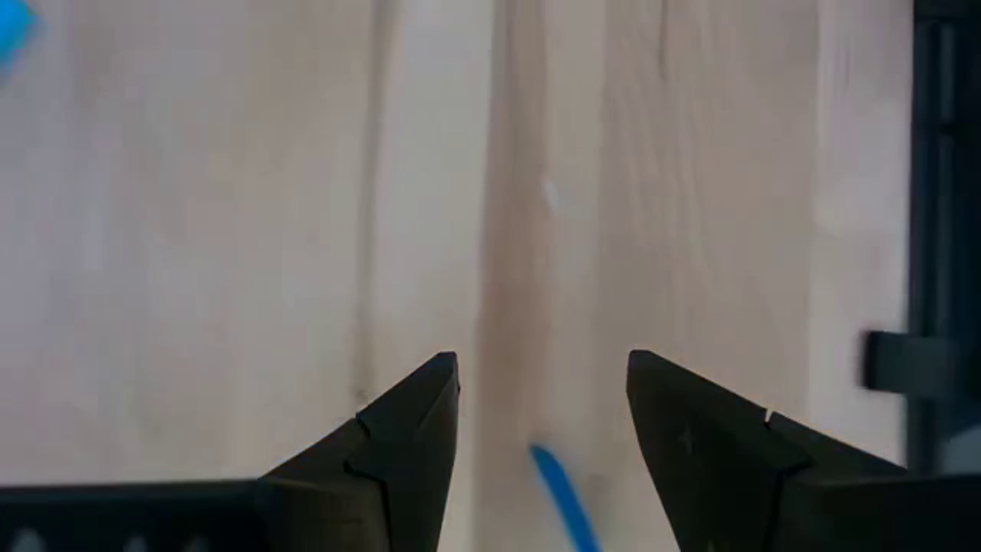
Q: Find: distance between gripper tips and the short blue stick at 560,491.
A: 2.2 inches
B: 4.4 inches
A: B
